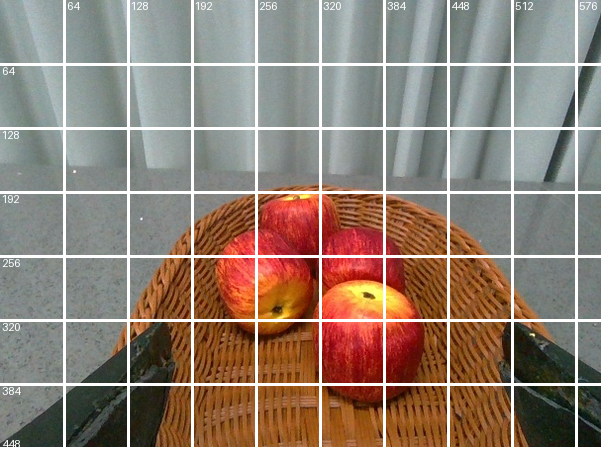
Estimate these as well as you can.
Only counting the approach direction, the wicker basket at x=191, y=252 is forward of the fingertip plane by 18.2 cm.
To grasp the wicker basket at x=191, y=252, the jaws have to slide left.
